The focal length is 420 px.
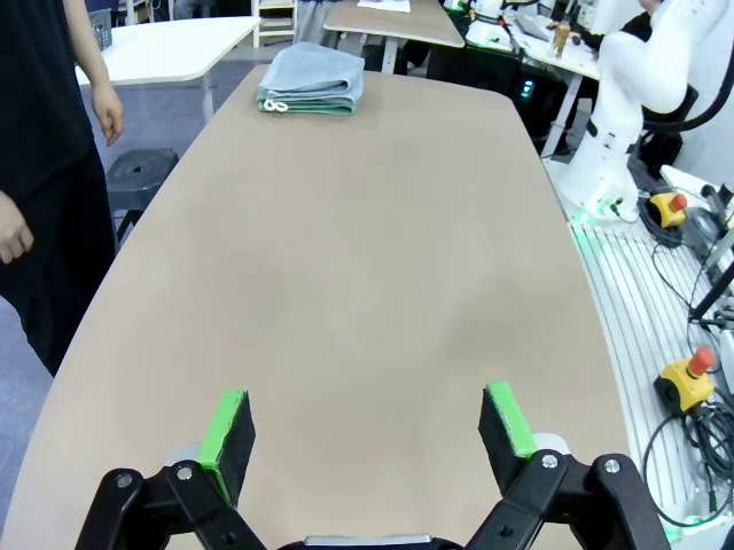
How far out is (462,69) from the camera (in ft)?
5.634

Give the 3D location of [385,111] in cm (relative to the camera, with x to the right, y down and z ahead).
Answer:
(3.9, -32.2, 74.1)

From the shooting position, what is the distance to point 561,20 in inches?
83.59

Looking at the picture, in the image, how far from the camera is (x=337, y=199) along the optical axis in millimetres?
552

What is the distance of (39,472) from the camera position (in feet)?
0.889

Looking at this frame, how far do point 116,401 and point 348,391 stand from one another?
224mm

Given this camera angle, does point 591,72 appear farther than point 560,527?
Yes

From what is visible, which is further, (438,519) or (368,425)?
(368,425)

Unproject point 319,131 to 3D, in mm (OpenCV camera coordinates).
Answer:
(-77, -255, 668)

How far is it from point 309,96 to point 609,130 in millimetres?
595

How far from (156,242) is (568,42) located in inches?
95.14

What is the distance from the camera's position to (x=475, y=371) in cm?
40.0

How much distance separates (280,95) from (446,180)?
1.121 feet

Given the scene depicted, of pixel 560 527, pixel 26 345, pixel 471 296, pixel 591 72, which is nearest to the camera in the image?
pixel 560 527

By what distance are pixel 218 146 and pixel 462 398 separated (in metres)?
0.526

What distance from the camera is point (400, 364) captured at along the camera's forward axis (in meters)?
0.398

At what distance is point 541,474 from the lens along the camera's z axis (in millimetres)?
90

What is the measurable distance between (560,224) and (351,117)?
1.328ft

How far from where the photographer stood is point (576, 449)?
34.8 centimetres

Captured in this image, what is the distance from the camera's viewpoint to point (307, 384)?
375 millimetres

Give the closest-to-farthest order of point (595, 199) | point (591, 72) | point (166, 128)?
point (595, 199)
point (591, 72)
point (166, 128)

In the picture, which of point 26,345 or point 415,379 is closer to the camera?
point 415,379

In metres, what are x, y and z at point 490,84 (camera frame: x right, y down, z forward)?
(0.584, -0.929, 1.738)
